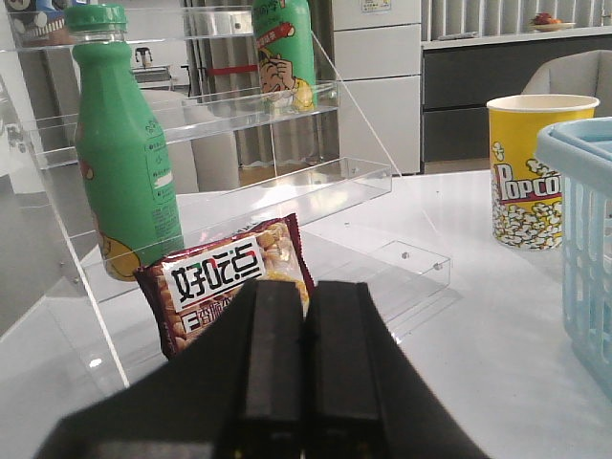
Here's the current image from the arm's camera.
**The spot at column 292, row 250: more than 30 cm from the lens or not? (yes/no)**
Yes.

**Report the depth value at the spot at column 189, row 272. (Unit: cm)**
34.3

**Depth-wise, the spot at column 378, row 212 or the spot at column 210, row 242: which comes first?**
spot at column 210, row 242

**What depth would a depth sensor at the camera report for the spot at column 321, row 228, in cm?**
71.6

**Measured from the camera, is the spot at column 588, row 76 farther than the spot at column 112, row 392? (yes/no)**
Yes.

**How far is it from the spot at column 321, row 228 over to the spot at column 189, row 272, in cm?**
38.8

